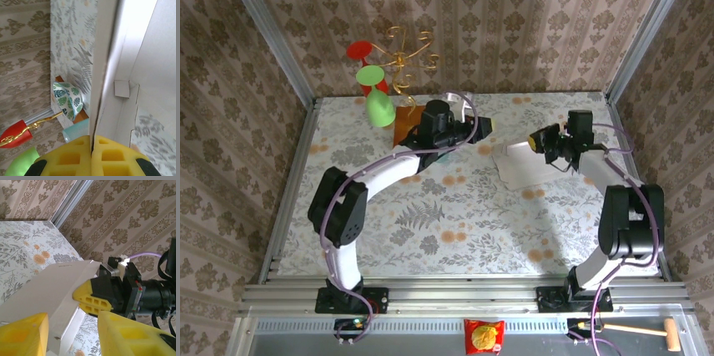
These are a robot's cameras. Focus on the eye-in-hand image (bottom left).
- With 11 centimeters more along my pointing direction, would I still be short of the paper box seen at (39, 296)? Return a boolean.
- true
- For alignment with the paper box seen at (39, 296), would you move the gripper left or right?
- left
